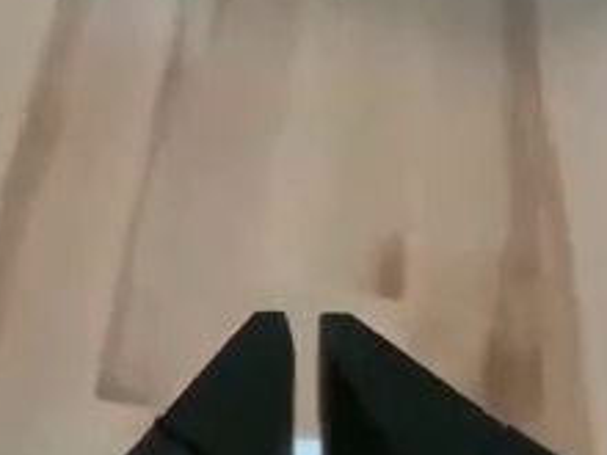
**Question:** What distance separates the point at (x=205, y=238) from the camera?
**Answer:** 28.8 cm

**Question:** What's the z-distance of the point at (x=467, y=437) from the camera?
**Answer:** 7.4 cm

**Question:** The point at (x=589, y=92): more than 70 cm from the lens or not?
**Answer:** no

